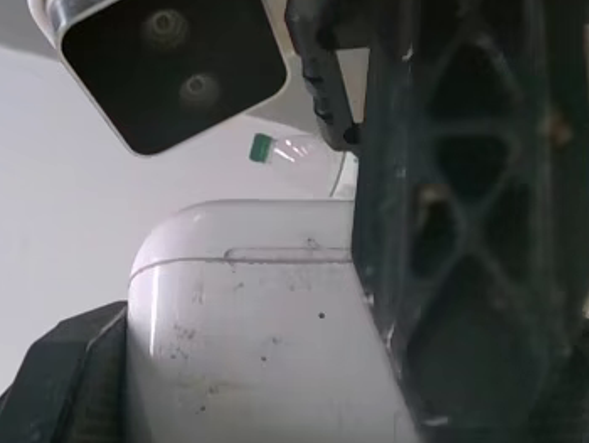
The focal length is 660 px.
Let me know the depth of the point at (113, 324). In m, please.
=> 0.086 m
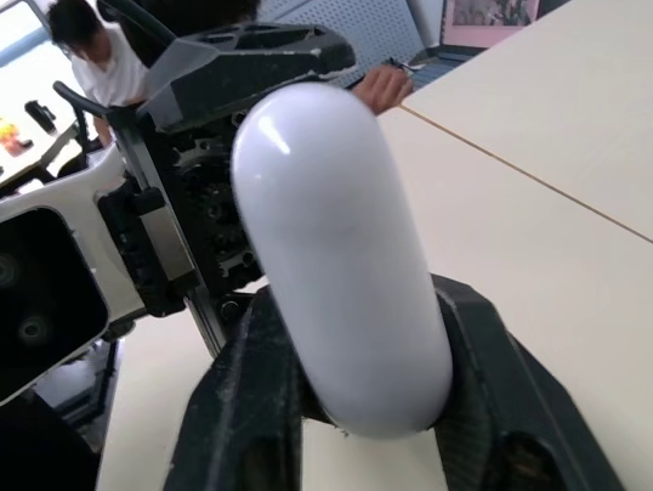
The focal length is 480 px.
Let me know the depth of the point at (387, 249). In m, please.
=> 0.061 m
